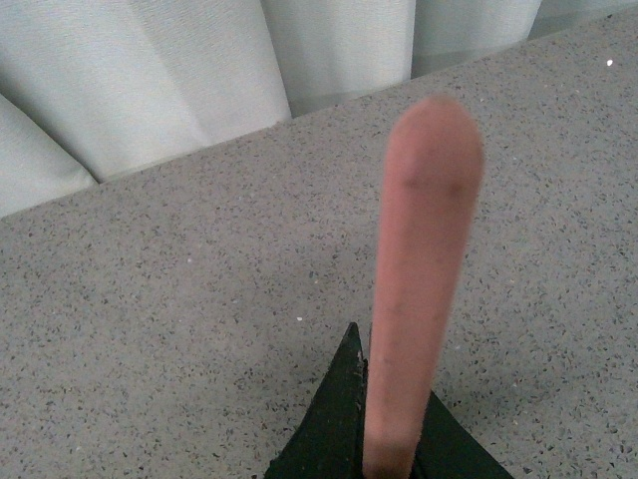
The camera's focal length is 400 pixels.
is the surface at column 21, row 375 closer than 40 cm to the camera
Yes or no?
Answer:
Yes.
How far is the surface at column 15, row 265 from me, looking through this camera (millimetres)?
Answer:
Its depth is about 287 mm.
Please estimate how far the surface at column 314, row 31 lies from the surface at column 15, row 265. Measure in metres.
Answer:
roughly 0.279 m
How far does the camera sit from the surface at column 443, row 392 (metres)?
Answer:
Close to 0.215 m.
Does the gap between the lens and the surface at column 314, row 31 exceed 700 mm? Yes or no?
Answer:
No.
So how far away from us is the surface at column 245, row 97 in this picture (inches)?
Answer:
Roughly 11.3 in from the viewpoint.
